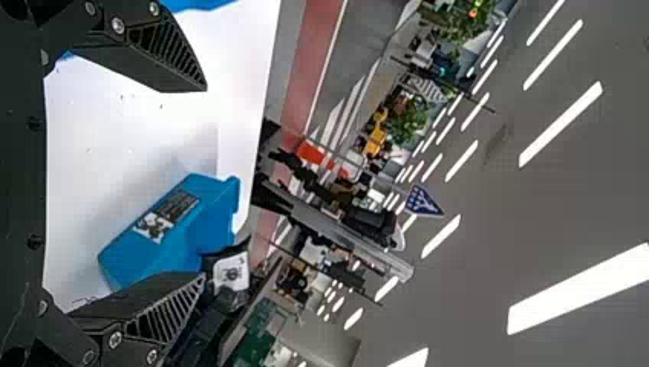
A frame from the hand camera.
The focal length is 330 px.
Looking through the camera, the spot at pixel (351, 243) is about 210 cm away.
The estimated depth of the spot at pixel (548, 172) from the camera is 367 cm.
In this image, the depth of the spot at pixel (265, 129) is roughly 217 cm.
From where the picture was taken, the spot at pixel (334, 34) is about 347 cm away.
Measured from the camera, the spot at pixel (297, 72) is 312 cm away.
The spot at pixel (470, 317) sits 361 cm from the camera.
